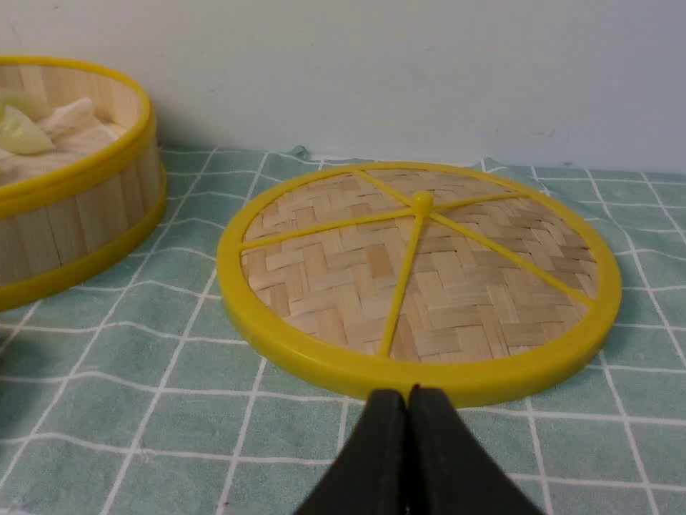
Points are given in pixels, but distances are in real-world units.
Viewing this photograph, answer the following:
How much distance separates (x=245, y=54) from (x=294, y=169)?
0.099 metres

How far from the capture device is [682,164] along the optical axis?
1.809 feet

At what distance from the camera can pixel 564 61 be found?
513 mm

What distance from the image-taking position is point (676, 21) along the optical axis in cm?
48.8

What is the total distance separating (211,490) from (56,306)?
0.169 metres

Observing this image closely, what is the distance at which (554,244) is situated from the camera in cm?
41.5

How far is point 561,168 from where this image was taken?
0.559 m

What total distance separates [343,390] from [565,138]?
1.102 feet

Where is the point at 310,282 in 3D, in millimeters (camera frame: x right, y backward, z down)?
(-19, -376, 15)

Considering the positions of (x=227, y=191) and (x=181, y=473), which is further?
(x=227, y=191)

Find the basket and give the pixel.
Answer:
(36, 214)

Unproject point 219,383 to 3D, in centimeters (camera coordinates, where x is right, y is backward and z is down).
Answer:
(-6.4, -34.1, 6.6)

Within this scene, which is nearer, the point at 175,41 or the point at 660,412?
the point at 660,412

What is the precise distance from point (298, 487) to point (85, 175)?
8.81 inches

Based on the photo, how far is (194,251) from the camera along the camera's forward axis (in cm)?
43.7

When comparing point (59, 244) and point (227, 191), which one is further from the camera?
point (227, 191)

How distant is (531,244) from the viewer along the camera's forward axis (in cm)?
40.7

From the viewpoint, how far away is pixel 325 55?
0.529 metres
